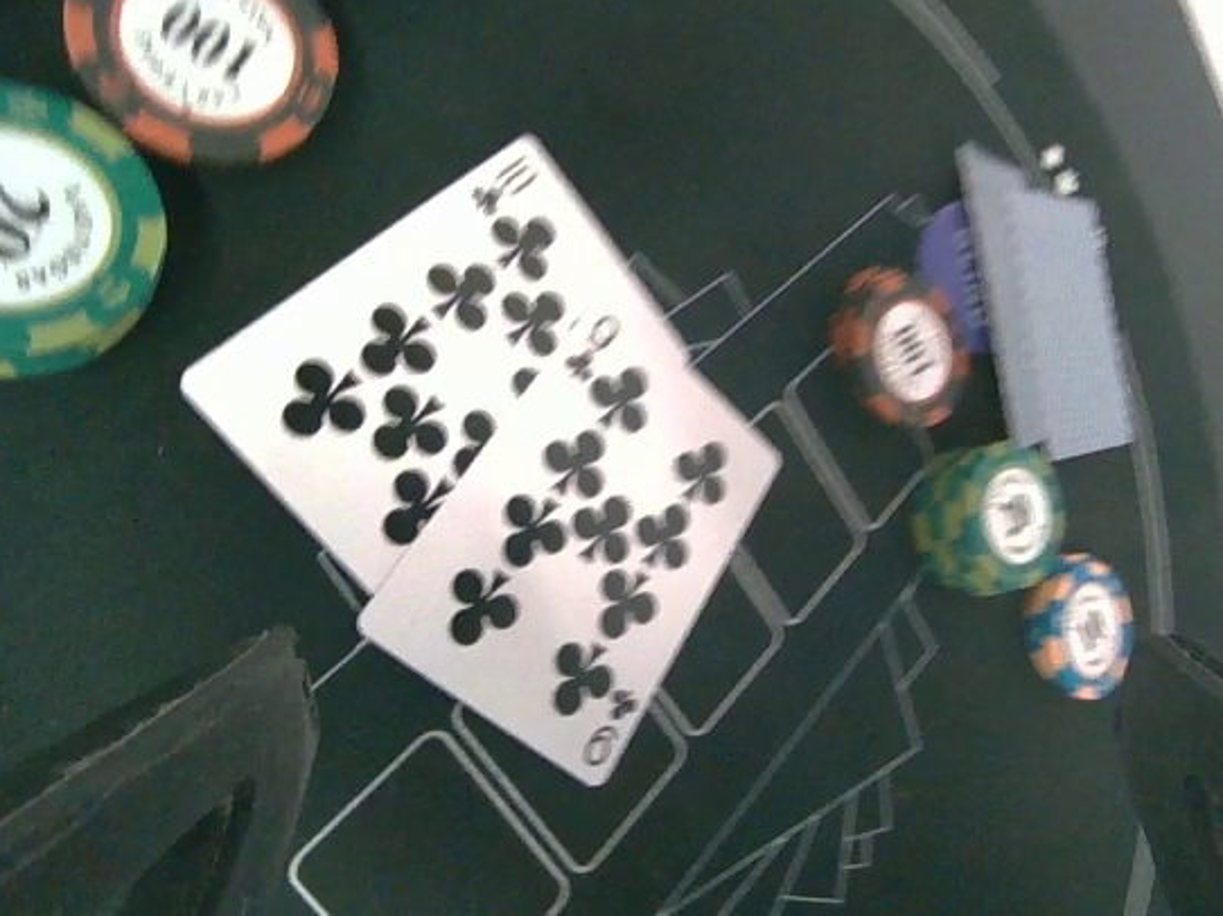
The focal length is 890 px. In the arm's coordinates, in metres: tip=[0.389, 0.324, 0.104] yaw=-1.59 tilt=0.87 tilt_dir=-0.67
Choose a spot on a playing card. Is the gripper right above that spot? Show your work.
Playing card: at (366, 391)
Spot straight below the gripper: (443, 629)
Error right in the picture ~ -0.018 m
Error up in the picture ~ 0.044 m
Picture right, in the arm's axes = (cos(yaw), sin(yaw)) = (cos(-1.59), sin(-1.59)) = (-0.019, -1.000)
Picture up, in the arm's axes = (-sin(yaw), cos(yaw)) = (1.000, -0.019)
Move = error right * picture right + error up * picture up = -0.018 * (-0.019, -1.000) + 0.044 * (1.000, -0.019) = (0.044, 0.017) m
Goal = tip + move = (0.389, 0.324) + (0.044, 0.017) = (0.433, 0.341) m
Length of the move = sqrt(0.044**2 + 0.017**2) = 0.047 m
Lined up (within 0.02 m)? 0.047 >= 0.02, so no
